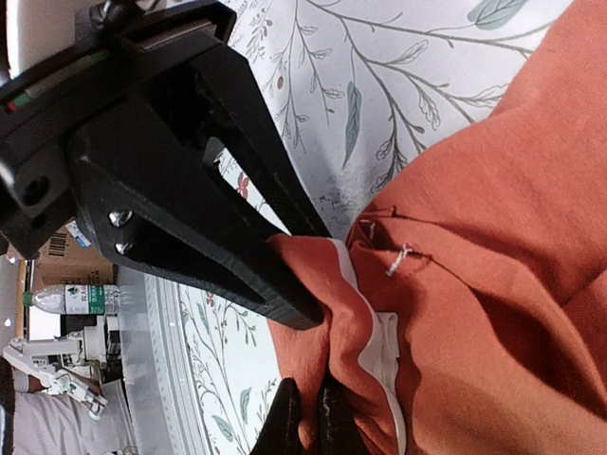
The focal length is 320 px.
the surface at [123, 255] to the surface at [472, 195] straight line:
104 mm
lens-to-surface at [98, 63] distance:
61 mm
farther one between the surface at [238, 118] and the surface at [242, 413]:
the surface at [242, 413]
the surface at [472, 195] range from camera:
69 mm
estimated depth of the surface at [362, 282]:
92 mm
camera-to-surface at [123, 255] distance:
95 mm
